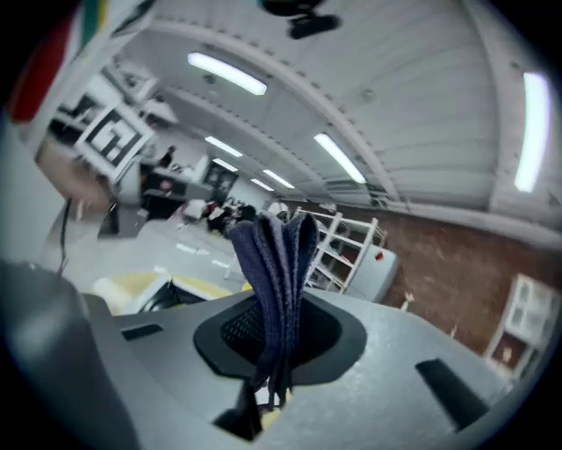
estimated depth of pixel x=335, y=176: 3.40 meters
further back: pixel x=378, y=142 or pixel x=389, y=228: Pixel x=389, y=228
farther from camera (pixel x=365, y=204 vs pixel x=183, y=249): Pixel x=365, y=204
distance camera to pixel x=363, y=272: 2.05 meters
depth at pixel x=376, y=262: 1.93 meters
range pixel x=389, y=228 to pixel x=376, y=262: 1.06 meters
